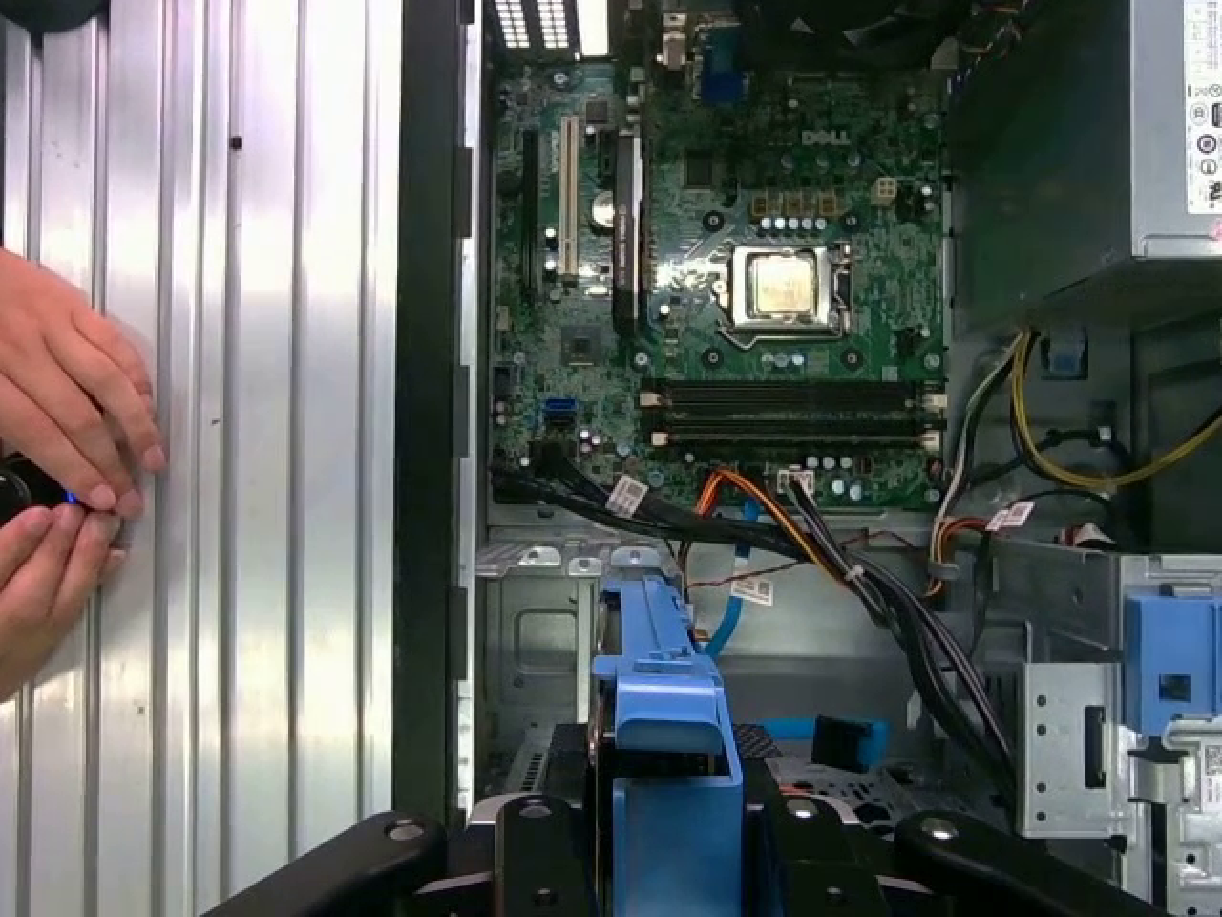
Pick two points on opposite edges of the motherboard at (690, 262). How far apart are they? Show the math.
Real size: about 24.4 cm
Endpoints: (495, 255), (940, 271)
Apparent size = sqrt((940 - 495)^2 + (271 - 255)^2) = 445 px
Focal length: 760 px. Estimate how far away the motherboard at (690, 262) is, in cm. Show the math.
Depth = focal length * real size / apparent size = 760 * 24.4 / 445 = 41.7 cm
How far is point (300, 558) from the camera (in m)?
0.437
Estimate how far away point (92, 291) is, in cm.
44.1
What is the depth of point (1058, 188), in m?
0.315
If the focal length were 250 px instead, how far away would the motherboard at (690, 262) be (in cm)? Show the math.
Depth = focal length * real size / apparent size = 250 * 24.4 / 445 = 13.7 cm
